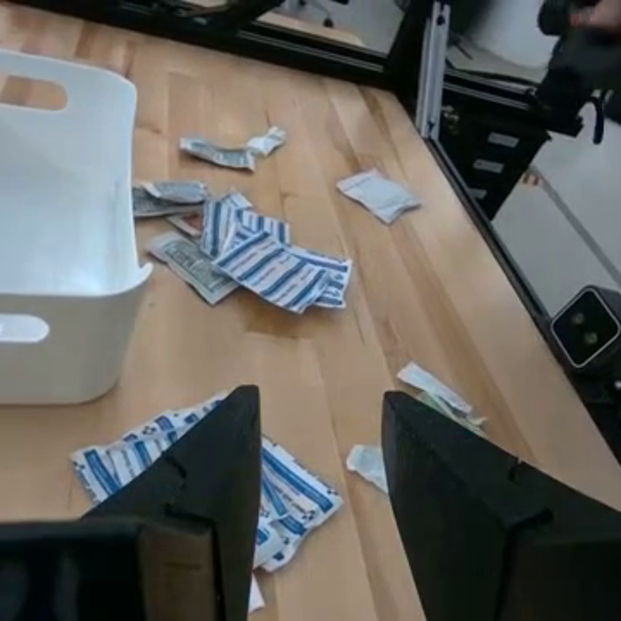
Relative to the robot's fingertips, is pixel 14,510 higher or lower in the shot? lower
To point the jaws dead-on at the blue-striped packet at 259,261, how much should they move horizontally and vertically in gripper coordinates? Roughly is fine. left by 22 mm / down by 35 mm
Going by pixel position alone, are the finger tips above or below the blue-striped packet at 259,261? below
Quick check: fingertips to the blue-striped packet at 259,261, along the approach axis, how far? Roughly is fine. 257 mm
